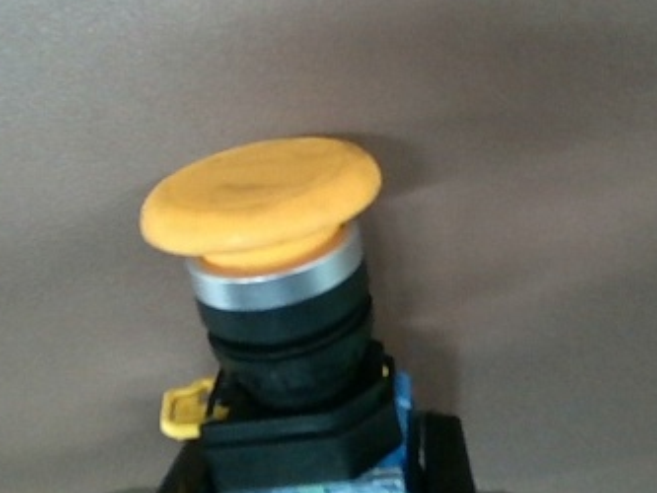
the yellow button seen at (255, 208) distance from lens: 12 centimetres.
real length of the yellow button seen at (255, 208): 4 centimetres.
